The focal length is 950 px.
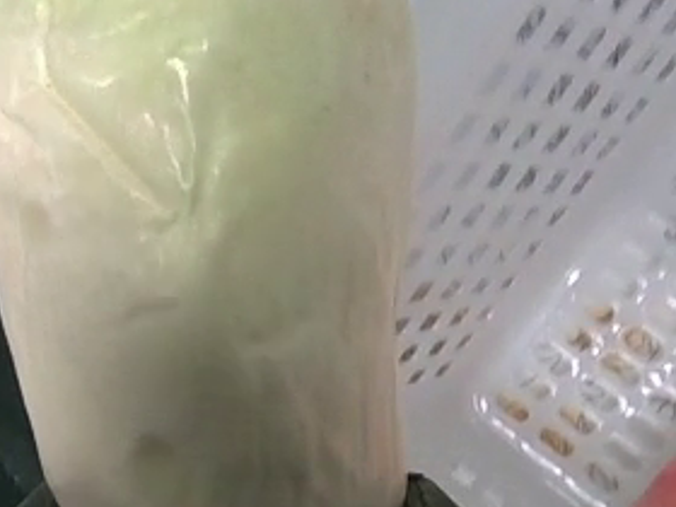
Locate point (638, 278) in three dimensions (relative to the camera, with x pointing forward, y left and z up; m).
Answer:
(0.256, -0.078, -0.007)

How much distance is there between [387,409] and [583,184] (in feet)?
0.489

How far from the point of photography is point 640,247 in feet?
0.836

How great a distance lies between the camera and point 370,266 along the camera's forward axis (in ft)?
0.343

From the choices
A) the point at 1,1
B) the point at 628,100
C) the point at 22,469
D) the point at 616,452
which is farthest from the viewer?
the point at 22,469

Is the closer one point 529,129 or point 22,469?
point 529,129

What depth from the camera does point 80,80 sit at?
0.092m

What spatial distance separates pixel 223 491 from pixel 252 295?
25 mm

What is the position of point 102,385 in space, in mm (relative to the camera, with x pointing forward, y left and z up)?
(101, 26, -14)

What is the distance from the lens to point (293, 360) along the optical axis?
10.1 centimetres

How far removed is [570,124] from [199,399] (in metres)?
0.170

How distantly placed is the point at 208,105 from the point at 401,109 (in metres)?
0.023

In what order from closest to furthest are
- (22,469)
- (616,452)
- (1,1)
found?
(1,1) → (616,452) → (22,469)

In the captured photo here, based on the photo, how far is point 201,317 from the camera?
0.096 meters

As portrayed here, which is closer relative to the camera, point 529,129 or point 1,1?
point 1,1

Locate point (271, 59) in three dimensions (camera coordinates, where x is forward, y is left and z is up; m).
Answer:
(0.091, 0.006, 0.018)

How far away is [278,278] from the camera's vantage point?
9.7 cm

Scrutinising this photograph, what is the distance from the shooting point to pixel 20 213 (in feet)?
0.324

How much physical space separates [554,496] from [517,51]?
12.3cm

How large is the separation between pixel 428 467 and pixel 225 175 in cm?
19.0

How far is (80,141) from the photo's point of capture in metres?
0.093

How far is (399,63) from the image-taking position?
10.2 cm

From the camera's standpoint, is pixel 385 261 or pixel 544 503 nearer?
pixel 385 261
